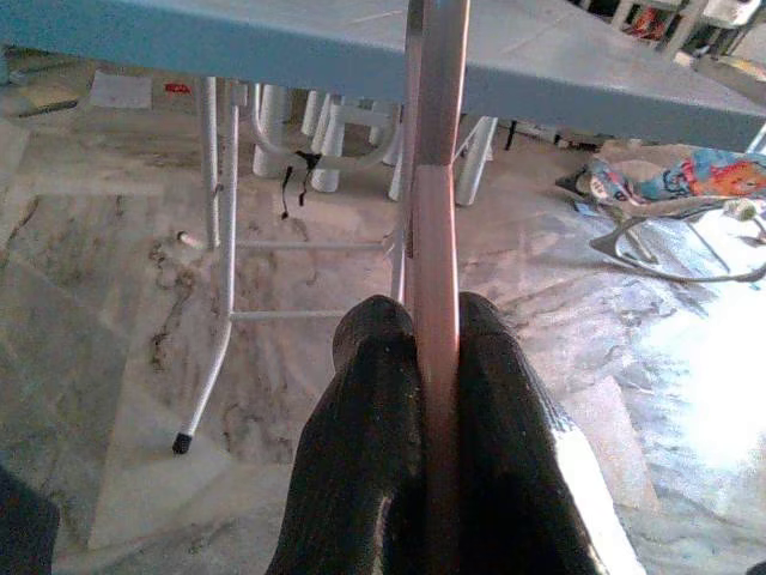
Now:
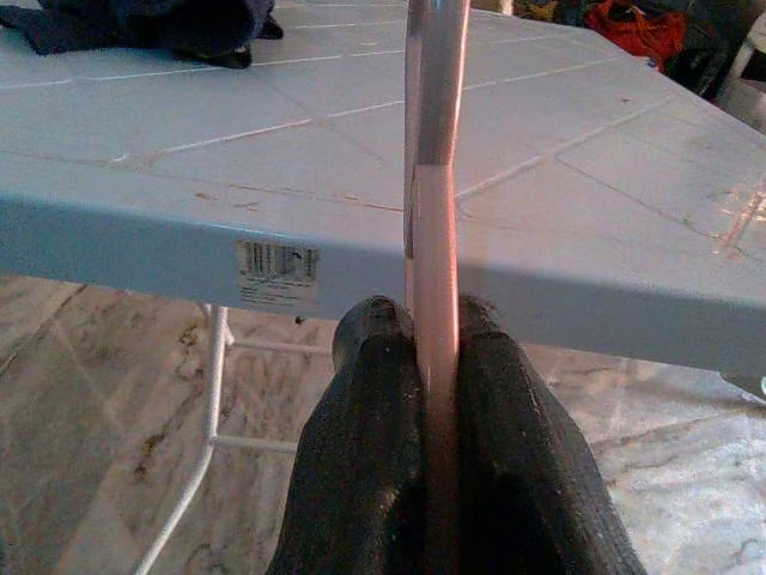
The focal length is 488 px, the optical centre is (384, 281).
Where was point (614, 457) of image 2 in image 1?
[525, 308]
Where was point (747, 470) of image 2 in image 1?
[610, 306]
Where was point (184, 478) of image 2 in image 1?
[198, 362]
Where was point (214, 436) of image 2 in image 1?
[232, 313]
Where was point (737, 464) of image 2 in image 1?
[604, 303]
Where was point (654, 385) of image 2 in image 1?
[544, 257]
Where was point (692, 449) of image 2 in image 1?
[575, 297]
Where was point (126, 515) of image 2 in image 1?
[156, 395]
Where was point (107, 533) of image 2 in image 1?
[145, 409]
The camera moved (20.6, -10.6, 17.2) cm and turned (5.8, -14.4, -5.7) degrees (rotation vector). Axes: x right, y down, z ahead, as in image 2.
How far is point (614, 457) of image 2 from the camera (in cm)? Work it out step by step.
Same point in image 1: (525, 308)
Lens distortion: small
With the camera's turn undone = (525, 308) rotated by (-5.8, 14.4, 5.7) degrees = (668, 387)
Disparity in y = 387 - 457 = -70 px
Pixels from centre = 387 - 281 = 106 px
Depth = (focal length × move down - pixels from centre × move ahead) / disparity = (488 × (-10.6) - 106 × 17.2) / (-70) = (-5172.8 - 1823.2) / (-70) = -6996 / (-70) = 99.9 cm
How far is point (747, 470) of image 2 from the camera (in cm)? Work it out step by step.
Same point in image 1: (610, 306)
Lens distortion: small
With the camera's turn undone = (610, 306) rotated by (-5.8, 14.4, 5.7) degrees = (780, 398)
Disparity in y = 398 - 470 = -72 px
Pixels from centre = 398 - 281 = 117 px
Depth = (focal length × move down - pixels from centre × move ahead) / disparity = (488 × (-10.6) - 117 × 17.2) / (-72) = (-5172.8 - 2012.4) / (-72) = -7185.2 / (-72) = 99.8 cm
